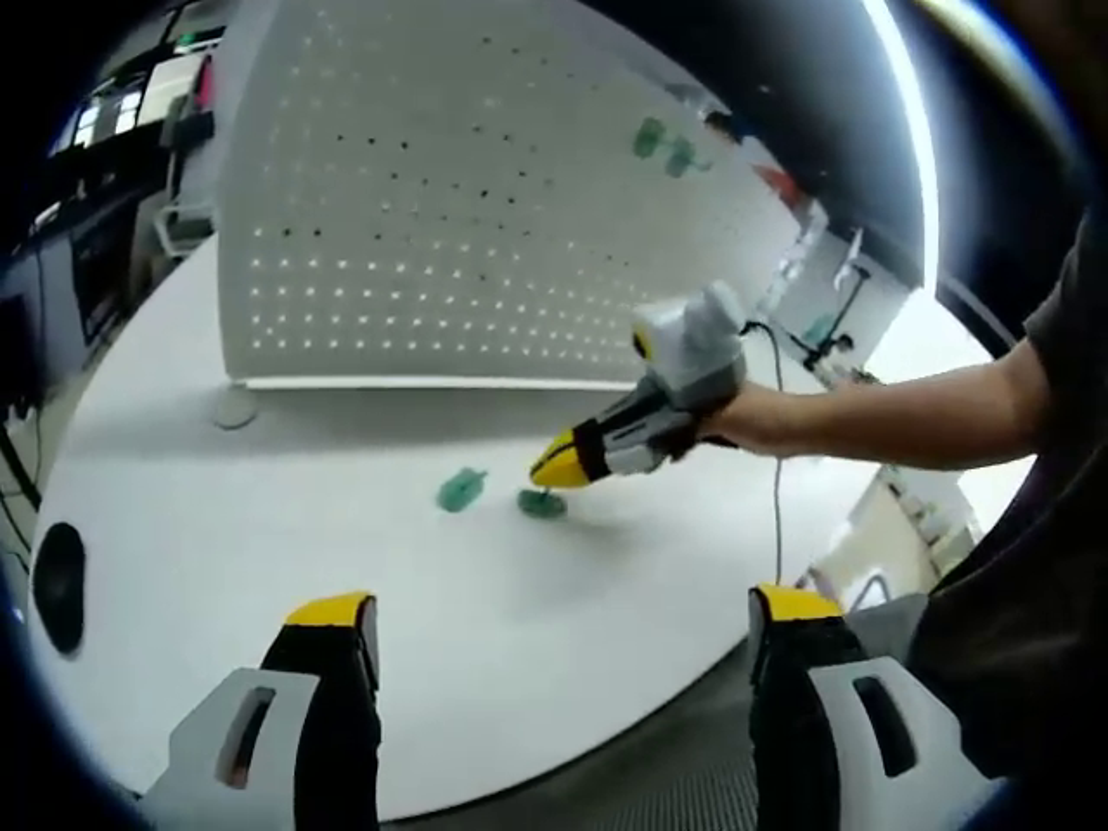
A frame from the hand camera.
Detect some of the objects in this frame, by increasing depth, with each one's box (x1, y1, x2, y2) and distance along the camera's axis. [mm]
white pegboard: [220, 0, 798, 383], 226 mm
green plastic piece: [634, 118, 665, 159], 268 mm
green plastic piece: [436, 467, 486, 512], 284 mm
green plastic piece: [667, 137, 696, 178], 295 mm
green plastic piece: [518, 488, 568, 519], 319 mm

